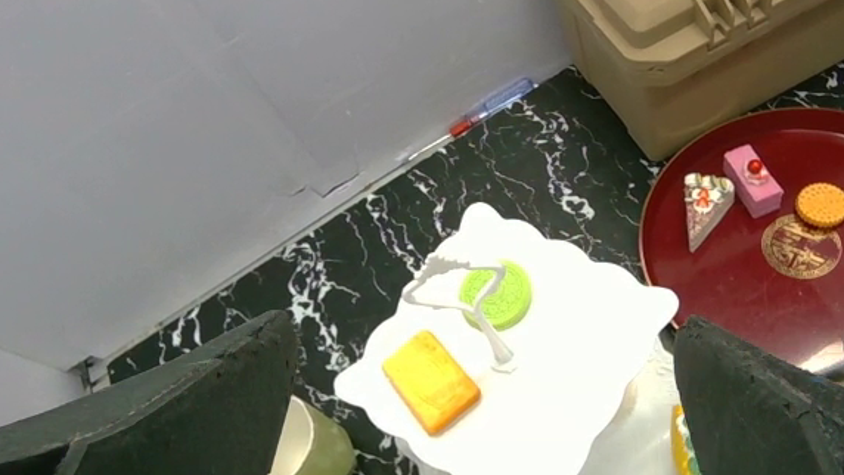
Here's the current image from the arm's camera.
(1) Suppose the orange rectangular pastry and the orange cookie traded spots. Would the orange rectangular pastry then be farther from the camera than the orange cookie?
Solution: yes
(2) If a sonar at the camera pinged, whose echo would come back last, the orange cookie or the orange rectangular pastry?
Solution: the orange cookie
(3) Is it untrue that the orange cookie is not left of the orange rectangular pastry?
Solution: no
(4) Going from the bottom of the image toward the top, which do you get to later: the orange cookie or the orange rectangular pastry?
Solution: the orange cookie
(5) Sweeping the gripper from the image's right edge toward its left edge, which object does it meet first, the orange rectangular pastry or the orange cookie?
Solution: the orange cookie
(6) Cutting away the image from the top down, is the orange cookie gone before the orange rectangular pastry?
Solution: yes
